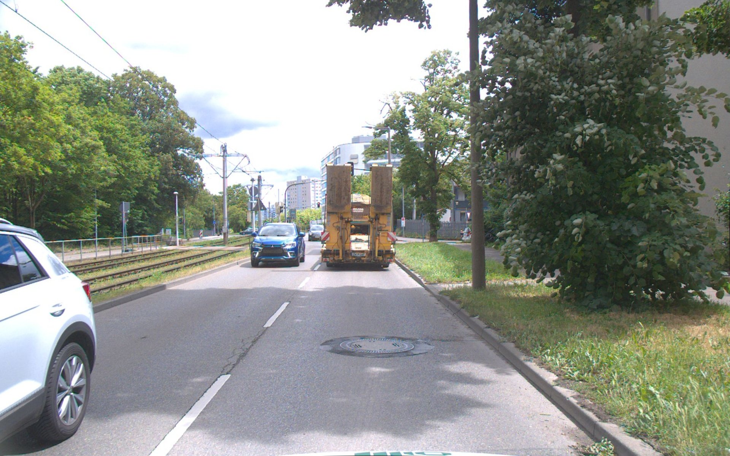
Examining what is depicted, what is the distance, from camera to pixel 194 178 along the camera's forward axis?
67527 mm

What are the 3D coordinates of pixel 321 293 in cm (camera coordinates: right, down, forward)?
(-111, 149, 1390)

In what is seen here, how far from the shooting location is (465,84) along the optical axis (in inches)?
394

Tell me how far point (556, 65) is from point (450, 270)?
875cm

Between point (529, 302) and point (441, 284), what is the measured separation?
224 inches

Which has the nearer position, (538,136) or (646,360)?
(646,360)

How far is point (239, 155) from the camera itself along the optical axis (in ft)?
153

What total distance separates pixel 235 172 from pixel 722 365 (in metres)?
47.9

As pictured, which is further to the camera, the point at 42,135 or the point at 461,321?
the point at 42,135

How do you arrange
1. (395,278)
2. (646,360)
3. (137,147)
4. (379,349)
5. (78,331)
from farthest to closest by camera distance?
(137,147)
(395,278)
(379,349)
(646,360)
(78,331)

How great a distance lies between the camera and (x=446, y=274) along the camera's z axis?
16.4m

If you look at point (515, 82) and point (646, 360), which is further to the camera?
point (515, 82)

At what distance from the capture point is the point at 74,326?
4390mm

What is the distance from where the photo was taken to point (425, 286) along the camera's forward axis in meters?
15.6

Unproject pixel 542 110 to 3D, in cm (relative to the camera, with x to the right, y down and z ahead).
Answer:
(267, -169, 956)

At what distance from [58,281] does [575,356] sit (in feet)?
15.8

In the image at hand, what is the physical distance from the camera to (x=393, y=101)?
44309 mm

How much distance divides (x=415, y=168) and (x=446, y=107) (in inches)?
197

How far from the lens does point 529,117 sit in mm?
9546

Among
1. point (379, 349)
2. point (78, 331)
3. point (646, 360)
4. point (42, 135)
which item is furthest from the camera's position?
point (42, 135)

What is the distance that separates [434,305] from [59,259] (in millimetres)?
8059

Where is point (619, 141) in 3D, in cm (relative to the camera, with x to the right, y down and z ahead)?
(347, -111, 856)

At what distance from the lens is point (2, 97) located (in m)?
31.9
